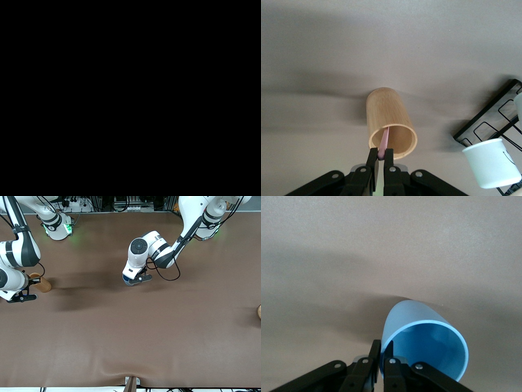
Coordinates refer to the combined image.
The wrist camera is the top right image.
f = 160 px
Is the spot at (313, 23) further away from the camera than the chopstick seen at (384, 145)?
Yes.

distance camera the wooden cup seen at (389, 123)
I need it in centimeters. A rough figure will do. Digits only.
24

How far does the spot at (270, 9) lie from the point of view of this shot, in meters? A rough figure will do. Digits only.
0.24

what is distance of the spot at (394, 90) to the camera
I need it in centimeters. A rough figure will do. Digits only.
35

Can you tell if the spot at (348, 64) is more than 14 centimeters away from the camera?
Yes.

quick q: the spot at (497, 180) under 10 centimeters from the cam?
No.

